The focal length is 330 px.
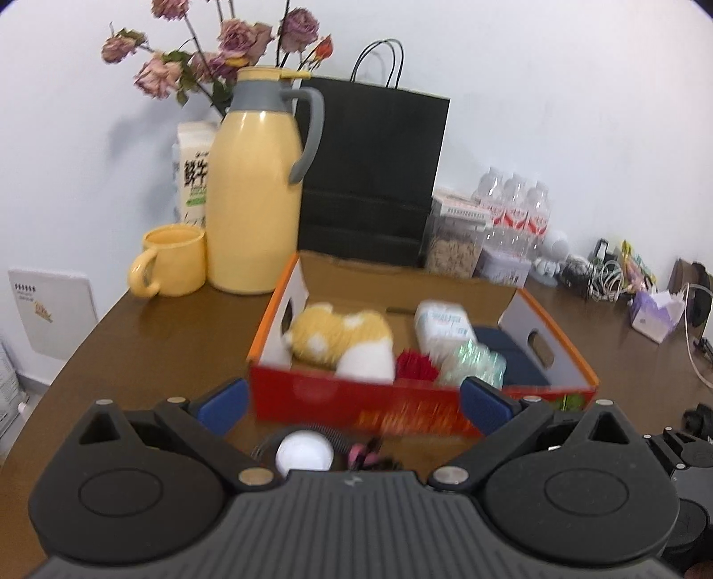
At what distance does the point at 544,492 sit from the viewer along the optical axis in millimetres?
49

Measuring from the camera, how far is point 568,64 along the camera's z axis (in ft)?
1.686

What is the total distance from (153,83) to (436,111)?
442 millimetres

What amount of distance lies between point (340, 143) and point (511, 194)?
395 millimetres

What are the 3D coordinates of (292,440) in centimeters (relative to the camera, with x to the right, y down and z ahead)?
(-4.7, 10.9, 23.4)

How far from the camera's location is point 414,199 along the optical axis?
1.819 ft

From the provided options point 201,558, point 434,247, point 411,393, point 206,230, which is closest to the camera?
point 201,558

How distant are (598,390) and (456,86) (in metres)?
0.611

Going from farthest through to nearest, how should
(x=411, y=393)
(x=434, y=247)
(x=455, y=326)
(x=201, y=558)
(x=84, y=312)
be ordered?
(x=84, y=312), (x=434, y=247), (x=455, y=326), (x=411, y=393), (x=201, y=558)

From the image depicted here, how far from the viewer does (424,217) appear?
1.870 feet

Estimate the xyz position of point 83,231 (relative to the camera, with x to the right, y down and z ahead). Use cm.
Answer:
(-69.3, -17.0, 62.9)

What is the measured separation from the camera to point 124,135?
54.3 cm

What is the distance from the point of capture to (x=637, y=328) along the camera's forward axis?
0.553 meters

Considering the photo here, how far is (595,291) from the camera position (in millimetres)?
695

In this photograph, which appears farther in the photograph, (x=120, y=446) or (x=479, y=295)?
(x=479, y=295)

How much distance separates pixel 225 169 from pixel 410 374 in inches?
12.95

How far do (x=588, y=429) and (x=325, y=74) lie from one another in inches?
26.40

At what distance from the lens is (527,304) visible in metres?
0.418

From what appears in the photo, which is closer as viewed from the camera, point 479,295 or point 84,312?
point 479,295

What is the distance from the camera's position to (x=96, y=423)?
0.068 metres

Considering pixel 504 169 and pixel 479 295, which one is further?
pixel 504 169

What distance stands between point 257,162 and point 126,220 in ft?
1.602

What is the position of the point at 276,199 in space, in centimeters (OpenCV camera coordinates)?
(-10.1, -12.7, 41.0)
